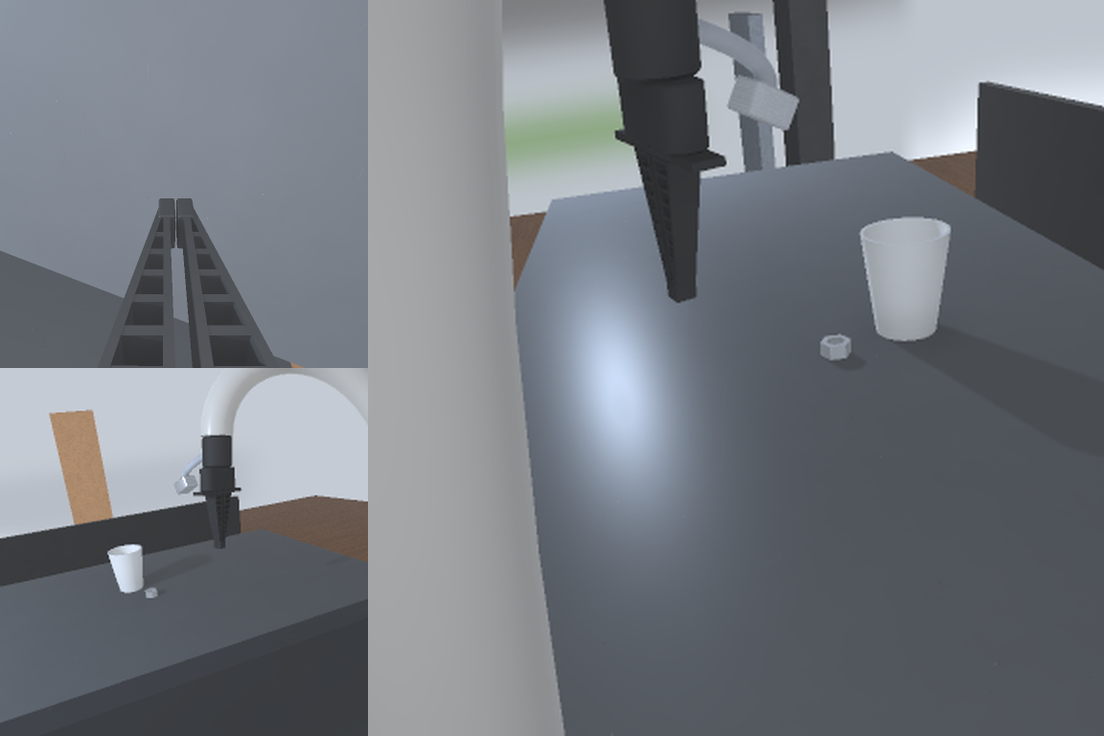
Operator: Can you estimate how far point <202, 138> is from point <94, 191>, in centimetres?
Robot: 11.4 cm
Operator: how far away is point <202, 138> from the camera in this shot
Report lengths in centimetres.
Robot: 24.6 cm
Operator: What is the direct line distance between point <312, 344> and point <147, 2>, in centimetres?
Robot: 40.2 cm
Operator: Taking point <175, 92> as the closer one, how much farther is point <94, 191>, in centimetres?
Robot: 4.4 cm
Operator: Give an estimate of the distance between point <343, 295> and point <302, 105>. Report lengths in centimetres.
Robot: 21.6 cm
